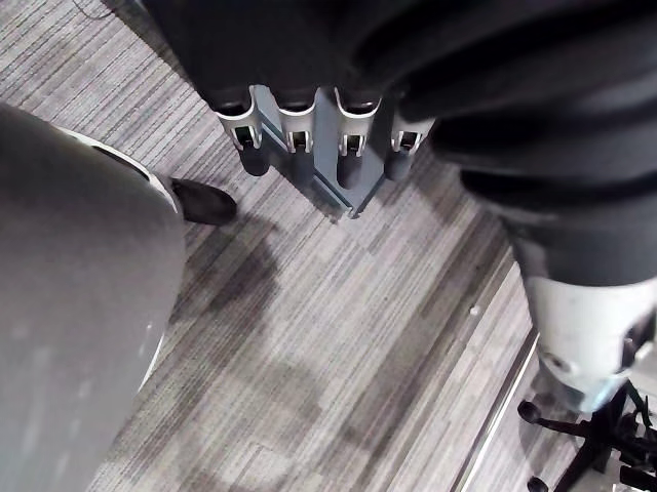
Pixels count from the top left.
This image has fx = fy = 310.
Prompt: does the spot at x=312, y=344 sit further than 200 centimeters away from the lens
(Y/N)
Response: N

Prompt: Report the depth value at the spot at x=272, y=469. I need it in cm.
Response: 64.5 centimeters

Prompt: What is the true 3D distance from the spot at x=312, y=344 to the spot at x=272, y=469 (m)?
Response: 0.263 meters

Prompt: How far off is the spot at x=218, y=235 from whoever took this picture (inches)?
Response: 22.6 inches

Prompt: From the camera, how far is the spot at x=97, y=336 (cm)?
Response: 12.6 centimeters

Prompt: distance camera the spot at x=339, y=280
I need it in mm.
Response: 685 millimeters

